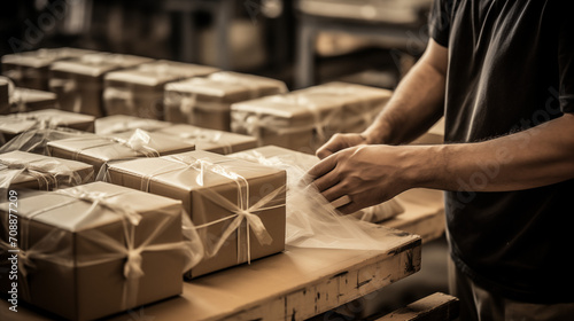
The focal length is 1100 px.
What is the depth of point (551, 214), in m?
1.590
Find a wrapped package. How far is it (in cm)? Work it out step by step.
Pixel: (217, 203)
Endpoints: (111, 164), (284, 235)
Size in pixels = √((284 − 111)² + (235 − 164)²) = 187 px
Real size ≈ 25.0 cm
Depth = focal length × real size ÷ size in pixels = 1100 × 25.0 ÷ 187 = 147.1 cm
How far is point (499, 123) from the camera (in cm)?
162.3
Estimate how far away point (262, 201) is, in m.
1.485
